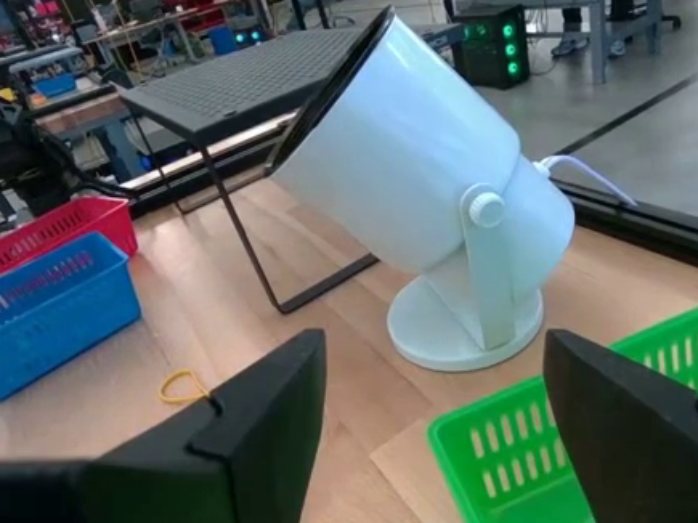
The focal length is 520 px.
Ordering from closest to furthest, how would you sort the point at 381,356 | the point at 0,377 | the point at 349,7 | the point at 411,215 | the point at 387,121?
the point at 387,121 < the point at 411,215 < the point at 381,356 < the point at 0,377 < the point at 349,7

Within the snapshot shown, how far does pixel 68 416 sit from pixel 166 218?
0.33 m

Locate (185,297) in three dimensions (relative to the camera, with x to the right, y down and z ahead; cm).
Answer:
(-14.7, 3.3, 48.6)

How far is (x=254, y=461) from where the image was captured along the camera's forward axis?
0.217ft

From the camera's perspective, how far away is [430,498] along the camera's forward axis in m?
0.25

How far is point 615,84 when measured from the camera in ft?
9.05

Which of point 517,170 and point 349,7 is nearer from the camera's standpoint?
point 517,170

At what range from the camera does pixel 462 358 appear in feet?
1.00

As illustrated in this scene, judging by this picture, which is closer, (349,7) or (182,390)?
(182,390)

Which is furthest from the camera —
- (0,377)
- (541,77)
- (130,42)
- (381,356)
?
(130,42)

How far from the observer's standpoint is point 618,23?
119.79 inches

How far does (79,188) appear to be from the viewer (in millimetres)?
674

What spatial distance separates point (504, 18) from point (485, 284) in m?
3.18

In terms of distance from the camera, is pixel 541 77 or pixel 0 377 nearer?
pixel 0 377

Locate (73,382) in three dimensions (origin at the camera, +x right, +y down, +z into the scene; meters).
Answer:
(-0.213, 0.094, 0.422)

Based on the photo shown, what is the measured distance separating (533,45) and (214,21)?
95.45 inches

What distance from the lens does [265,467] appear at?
2.76 inches

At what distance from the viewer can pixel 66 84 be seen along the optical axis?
7.219ft

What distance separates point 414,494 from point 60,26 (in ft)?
13.91

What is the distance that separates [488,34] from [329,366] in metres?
3.17

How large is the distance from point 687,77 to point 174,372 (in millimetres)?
3070

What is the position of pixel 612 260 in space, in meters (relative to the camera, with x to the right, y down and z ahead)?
(0.185, -0.001, 0.352)

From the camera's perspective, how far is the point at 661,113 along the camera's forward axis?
2318mm
